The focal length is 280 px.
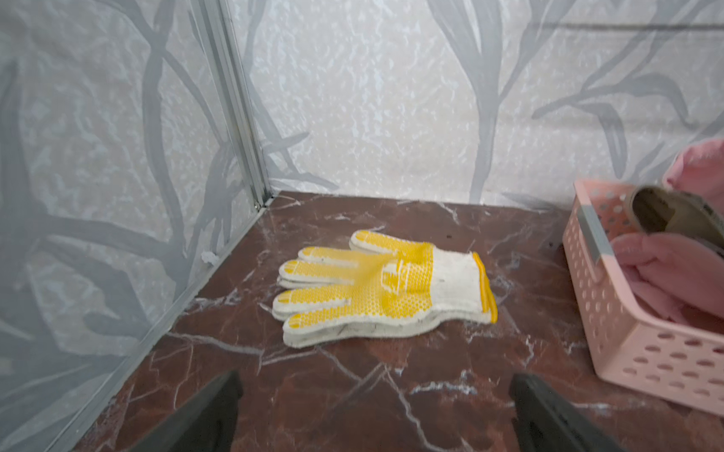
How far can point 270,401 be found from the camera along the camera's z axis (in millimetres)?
236

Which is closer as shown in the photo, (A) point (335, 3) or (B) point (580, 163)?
(A) point (335, 3)

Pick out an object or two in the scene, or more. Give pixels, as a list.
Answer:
- tan band [672, 214]

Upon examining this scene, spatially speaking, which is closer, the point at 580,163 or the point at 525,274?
the point at 525,274

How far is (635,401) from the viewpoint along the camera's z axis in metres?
0.22

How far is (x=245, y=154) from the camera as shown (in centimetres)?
49.3

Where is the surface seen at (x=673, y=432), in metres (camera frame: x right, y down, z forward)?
(0.234, 0.145, 0.201)

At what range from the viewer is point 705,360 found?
0.600 feet

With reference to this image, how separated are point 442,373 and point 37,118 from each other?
1.299ft

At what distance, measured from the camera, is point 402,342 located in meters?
0.27

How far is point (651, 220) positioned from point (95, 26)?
0.57m

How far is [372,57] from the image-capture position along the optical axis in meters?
0.40

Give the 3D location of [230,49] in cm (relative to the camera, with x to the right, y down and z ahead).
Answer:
(-19.0, -24.1, 42.4)

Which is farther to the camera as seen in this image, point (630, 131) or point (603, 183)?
point (630, 131)

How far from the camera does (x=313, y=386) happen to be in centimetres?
24.4

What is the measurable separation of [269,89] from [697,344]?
534mm

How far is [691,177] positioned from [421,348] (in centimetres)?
28.9

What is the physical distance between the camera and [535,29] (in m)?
0.35
